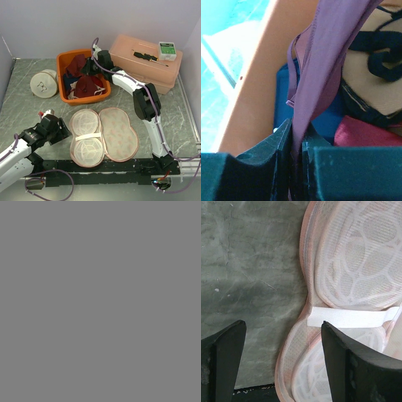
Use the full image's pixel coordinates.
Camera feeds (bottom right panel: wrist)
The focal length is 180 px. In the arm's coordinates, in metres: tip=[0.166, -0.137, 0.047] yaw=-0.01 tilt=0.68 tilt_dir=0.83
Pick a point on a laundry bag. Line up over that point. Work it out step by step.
Laundry bag: pixel (381, 255)
Spot straight below the gripper: (265, 306)
Gap right in the picture ≈ 0.134 m
Gap up in the picture ≈ 0.044 m
Picture right, in the arm's axes = (cos(yaw), sin(yaw)) = (cos(-0.01), sin(-0.01)) = (1.000, -0.010)
Picture up, in the arm's axes = (-sin(yaw), cos(yaw)) = (0.010, 1.000)
Move = gap right * picture right + gap up * picture up = 0.134 * (1.000, -0.010) + 0.044 * (0.010, 1.000) = (0.134, 0.043) m
Goal = tip + move = (0.166, -0.137) + (0.134, 0.043) = (0.300, -0.094) m
Length of the move = sqrt(0.134^2 + 0.043^2) = 0.141 m
Lined up to begin with (within 0.02 m)? 0.141 >= 0.02, so no
